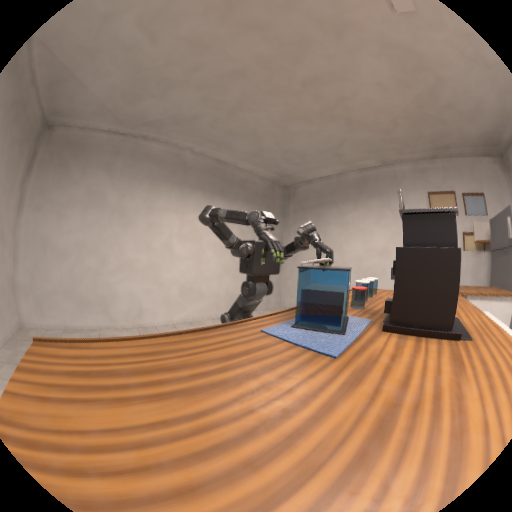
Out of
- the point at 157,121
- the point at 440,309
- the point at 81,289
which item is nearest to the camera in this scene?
the point at 440,309

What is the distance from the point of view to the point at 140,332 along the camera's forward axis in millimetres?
2210

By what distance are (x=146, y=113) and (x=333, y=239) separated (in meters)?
3.878

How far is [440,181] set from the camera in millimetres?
1929

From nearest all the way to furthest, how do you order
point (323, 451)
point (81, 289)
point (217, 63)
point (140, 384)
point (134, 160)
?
point (323, 451) → point (140, 384) → point (217, 63) → point (81, 289) → point (134, 160)

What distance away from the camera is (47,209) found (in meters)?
1.378

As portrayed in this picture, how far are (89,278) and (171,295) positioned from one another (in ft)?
4.368

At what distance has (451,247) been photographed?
0.428 metres

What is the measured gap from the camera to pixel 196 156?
116.44 inches

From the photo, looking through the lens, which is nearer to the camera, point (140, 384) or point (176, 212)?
point (140, 384)

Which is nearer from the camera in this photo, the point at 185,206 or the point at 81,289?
the point at 81,289

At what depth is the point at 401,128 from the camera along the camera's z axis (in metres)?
1.636

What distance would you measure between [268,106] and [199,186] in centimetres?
178.6

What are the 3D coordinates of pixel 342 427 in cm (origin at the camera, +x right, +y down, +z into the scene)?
(13.7, 27.2, 19.0)

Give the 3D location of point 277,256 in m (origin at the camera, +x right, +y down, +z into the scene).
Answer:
(0.090, 0.002, 0.787)

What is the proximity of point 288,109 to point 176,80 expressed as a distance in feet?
4.531

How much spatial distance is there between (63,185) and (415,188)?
18.013 feet

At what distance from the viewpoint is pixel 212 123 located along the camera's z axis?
2.168 meters

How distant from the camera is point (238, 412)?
0.244 m

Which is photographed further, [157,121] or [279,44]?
[157,121]

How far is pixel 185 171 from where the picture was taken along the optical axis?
112.06 inches

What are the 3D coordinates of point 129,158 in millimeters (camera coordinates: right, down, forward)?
(-1931, -1488, 2174)

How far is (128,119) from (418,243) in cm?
328.7
